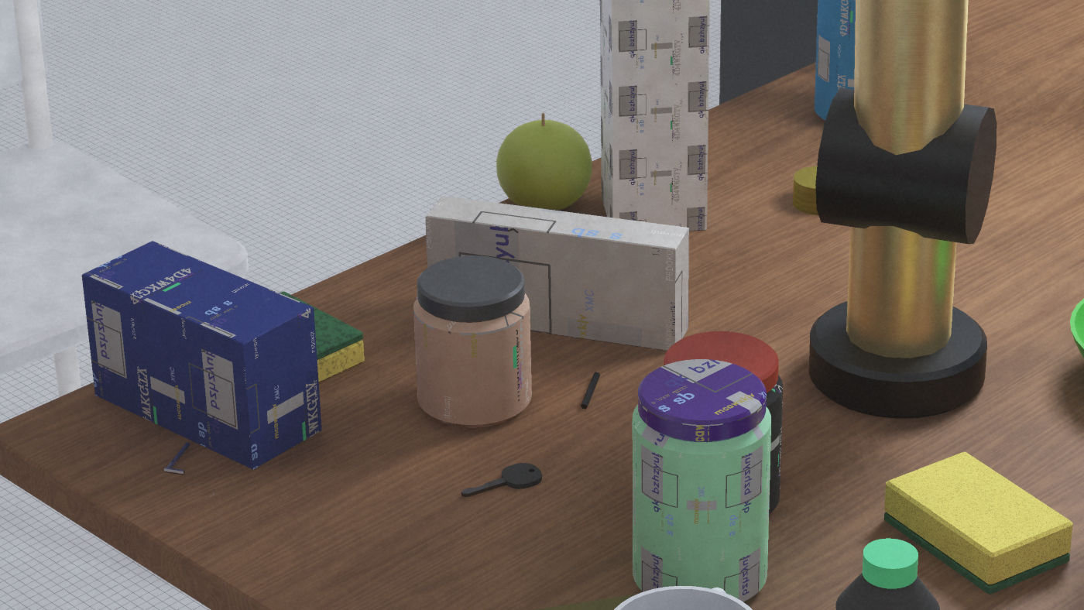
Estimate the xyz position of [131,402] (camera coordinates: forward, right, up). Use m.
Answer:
(1.845, -0.282, -0.067)

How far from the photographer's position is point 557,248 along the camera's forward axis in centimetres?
190.3

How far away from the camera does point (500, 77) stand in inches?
174.48

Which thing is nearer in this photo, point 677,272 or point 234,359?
point 234,359

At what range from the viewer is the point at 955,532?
1.650 meters

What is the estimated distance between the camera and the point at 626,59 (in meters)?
2.005

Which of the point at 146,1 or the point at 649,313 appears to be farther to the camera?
the point at 146,1

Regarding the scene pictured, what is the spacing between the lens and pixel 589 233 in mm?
1896

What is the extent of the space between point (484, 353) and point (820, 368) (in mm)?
236

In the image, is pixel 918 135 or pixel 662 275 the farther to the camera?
pixel 662 275

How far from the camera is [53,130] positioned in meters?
4.276

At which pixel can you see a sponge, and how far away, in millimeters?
(978, 522), 1656 millimeters

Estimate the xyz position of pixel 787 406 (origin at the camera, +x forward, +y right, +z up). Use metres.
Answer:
(1.842, 0.169, -0.070)

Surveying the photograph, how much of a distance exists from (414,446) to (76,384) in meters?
1.542

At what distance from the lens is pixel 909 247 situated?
178.8cm

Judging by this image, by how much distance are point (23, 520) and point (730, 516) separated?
1837 millimetres

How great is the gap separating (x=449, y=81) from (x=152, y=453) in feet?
8.725

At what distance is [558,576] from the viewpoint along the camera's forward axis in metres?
1.665

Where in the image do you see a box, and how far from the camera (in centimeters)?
(204, 353), 176.7 centimeters
